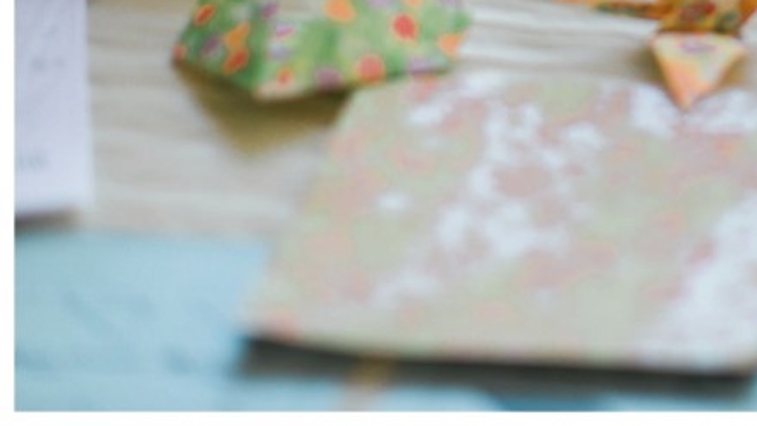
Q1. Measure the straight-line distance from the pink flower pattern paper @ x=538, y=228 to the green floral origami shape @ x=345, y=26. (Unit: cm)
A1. 9.8 cm

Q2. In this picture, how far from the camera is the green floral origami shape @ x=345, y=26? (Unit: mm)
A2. 624 mm

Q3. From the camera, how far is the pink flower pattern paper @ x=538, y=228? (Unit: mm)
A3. 562 mm

